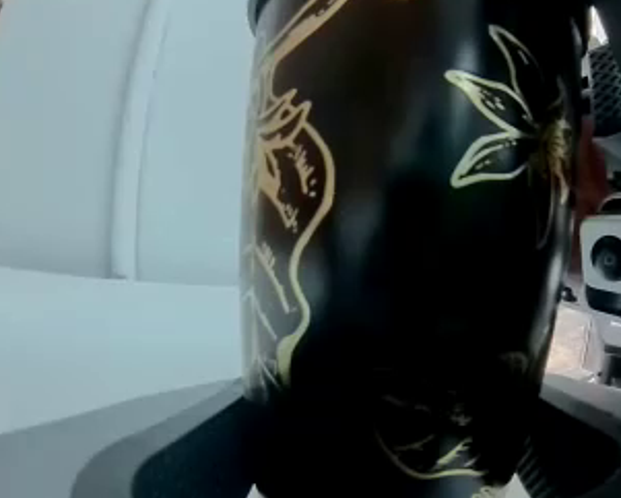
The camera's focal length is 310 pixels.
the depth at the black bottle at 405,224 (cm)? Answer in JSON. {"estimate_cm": 5.9}
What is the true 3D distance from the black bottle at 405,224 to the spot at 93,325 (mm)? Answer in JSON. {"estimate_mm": 568}
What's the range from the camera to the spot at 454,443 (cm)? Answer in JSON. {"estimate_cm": 6.5}
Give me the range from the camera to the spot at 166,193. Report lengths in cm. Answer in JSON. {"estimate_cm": 53.9}
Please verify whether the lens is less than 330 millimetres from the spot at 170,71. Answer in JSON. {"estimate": false}
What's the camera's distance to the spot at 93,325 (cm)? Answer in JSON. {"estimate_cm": 47.0}
